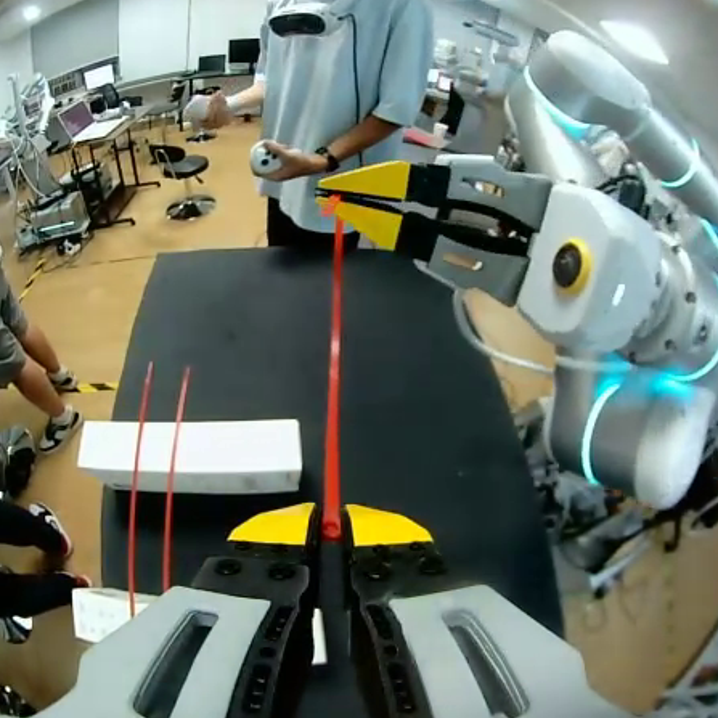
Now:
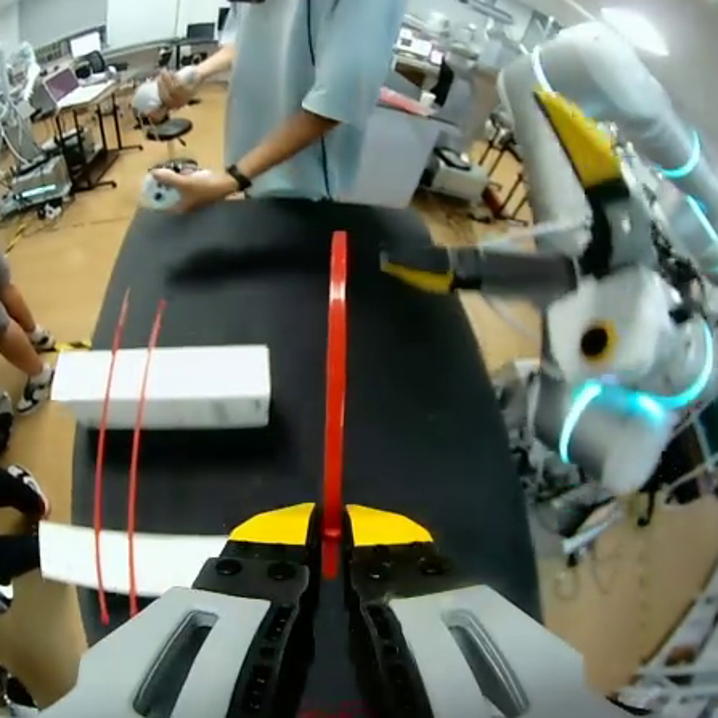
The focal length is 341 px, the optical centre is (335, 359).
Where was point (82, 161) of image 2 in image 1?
[100, 197]
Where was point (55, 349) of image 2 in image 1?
[78, 389]
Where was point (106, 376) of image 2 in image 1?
[134, 447]
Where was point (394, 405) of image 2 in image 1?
[424, 465]
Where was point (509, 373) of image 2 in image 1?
[534, 410]
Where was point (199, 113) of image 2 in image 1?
[216, 149]
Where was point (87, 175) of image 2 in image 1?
[105, 212]
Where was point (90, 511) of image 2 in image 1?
[122, 568]
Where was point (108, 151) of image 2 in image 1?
[125, 187]
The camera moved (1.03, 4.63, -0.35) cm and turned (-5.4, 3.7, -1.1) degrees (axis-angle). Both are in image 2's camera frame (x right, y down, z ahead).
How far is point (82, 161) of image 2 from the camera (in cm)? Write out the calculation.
In image 1: (100, 197)
Lens distortion: too large to triangulate
Estimated depth ≈ 165.6 cm
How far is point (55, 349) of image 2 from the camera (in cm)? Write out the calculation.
In image 1: (78, 389)
Lens distortion: too large to triangulate
Estimated depth ≈ 117.4 cm
